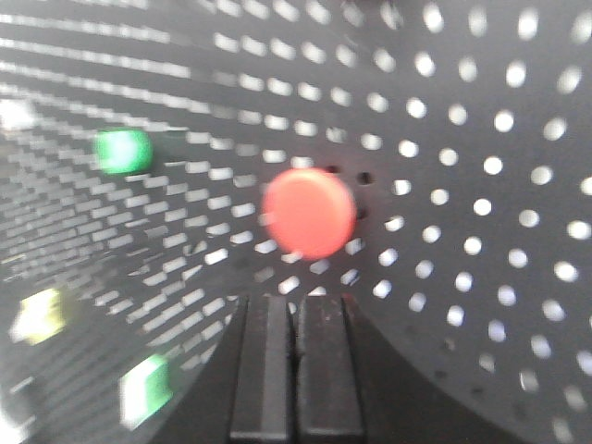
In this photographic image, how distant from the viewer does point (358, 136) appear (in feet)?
0.666

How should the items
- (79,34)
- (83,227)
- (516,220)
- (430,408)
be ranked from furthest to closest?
1. (83,227)
2. (79,34)
3. (516,220)
4. (430,408)

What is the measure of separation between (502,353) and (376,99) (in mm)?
117

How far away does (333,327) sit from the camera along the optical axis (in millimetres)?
99

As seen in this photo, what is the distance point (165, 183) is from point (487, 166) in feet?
0.578

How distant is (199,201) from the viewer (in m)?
0.257

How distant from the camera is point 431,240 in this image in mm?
195

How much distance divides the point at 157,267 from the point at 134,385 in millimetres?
78

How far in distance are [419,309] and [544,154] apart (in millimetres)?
82

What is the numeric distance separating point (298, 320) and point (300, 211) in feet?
0.306

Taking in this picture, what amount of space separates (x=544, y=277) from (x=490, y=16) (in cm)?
9.9

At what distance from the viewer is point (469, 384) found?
0.650 feet

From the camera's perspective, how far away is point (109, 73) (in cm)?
28.0

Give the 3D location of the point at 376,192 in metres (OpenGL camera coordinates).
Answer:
(0.036, 0.007, -0.204)

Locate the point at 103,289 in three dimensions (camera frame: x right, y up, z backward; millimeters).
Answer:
(-137, -58, -329)

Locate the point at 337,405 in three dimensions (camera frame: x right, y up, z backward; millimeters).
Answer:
(7, -33, -78)

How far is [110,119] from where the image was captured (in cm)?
28.7

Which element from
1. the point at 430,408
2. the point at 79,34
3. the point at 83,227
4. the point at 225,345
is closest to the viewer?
the point at 430,408

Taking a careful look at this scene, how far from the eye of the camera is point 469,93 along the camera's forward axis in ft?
0.577

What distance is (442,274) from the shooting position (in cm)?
19.5

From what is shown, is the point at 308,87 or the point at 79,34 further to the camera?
the point at 79,34

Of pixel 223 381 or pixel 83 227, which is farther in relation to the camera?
pixel 83 227

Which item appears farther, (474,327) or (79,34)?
(79,34)
